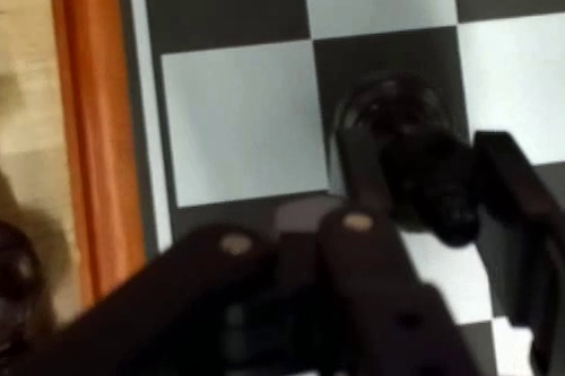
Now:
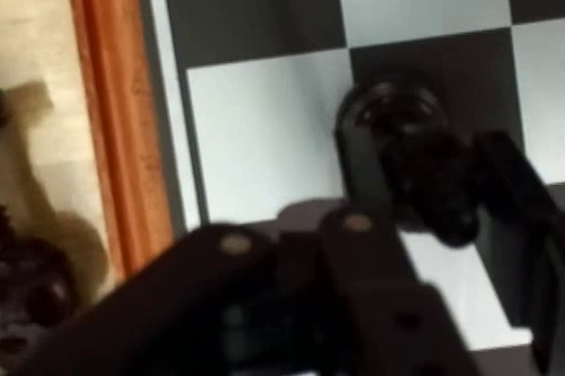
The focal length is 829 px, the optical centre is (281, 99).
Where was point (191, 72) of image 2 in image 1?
[165, 58]
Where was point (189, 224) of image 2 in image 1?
[157, 207]
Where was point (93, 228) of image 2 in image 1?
[56, 218]
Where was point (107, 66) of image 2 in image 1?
[82, 52]
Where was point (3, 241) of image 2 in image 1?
out of view
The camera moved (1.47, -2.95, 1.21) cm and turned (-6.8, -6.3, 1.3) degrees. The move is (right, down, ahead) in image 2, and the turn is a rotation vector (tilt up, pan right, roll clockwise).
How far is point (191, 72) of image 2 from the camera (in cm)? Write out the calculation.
Match in image 1: (165, 58)
Lens distortion: small
Corrected for the turn = (165, 58) rotated by (6.8, 6.3, -1.3) degrees = (254, -39)
Shift in y = -39 - 72 = -111 px
Pixels from centre = -39 - 99 = -138 px
Depth = (focal length * move down - pixels from centre * move ahead) / shift = (829 * (-2.95) - (-138) * 1.21) / (-111) = (-2445.55 - (-166.98)) / (-111) = -2278.57 / (-111) = 20.5 cm
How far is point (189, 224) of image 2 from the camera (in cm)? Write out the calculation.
Match in image 1: (157, 207)
Lens distortion: small
Corrected for the turn = (157, 207) rotated by (6.8, 6.3, -1.3) degrees = (251, 109)
Shift in y = 109 - 224 = -115 px
Pixels from centre = 109 - 99 = 10 px
Depth = (focal length * move down - pixels from centre * move ahead) / shift = (829 * (-2.95) - 10 * 1.21) / (-115) = (-2445.55 - 12.1) / (-115) = -2457.65 / (-115) = 21.4 cm
